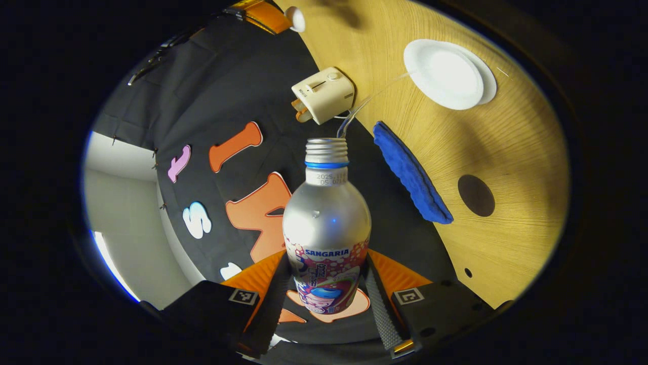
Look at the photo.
Q: Can you tell if point <374, 71> is closer to the camera than point <248, 124>? Reply YES or NO.
A: YES.
Q: Can you tell if point <309, 108> is closer to the camera than point <388, 205>? Reply YES or NO.
A: YES.
Q: Can you tell if point <412, 250> is closer to the camera than point <217, 198>? Reply YES or NO.
A: YES.
Q: How far back from the lens is point <283, 64>?
A: 0.46 m.
